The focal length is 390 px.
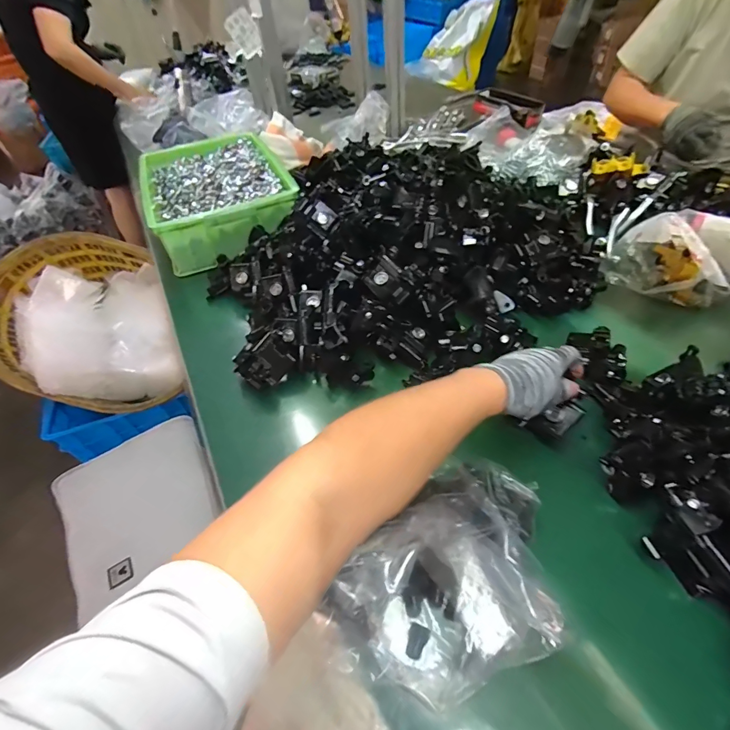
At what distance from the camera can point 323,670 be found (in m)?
0.33

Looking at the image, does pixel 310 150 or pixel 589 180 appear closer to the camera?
pixel 589 180

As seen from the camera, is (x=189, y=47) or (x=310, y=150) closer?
(x=310, y=150)

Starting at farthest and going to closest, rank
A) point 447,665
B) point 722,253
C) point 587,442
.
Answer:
point 722,253
point 587,442
point 447,665

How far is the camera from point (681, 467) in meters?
0.40

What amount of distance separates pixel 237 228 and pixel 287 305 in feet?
0.76

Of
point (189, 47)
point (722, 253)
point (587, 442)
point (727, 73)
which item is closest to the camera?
point (587, 442)

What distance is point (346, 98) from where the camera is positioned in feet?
4.94

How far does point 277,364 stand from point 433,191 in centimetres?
37.4

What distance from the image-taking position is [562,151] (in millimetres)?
873

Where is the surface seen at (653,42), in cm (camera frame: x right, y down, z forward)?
(71.7, -79.9, 97.8)

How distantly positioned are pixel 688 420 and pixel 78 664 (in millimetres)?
566

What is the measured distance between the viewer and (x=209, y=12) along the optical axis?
1730 millimetres

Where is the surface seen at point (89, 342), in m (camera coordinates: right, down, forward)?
(-0.742, -0.060, 1.061)

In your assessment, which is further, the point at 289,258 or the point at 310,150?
the point at 310,150

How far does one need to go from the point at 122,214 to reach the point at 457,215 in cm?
195.5

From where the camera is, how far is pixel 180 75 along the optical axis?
111.9cm

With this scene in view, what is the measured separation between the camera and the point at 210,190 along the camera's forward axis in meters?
0.85

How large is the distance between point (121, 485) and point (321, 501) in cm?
76.6

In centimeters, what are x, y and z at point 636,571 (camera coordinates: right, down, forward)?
(28.7, 21.9, 41.8)

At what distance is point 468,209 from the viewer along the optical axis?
2.113 ft

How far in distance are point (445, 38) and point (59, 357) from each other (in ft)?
8.15

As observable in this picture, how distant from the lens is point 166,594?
202 millimetres
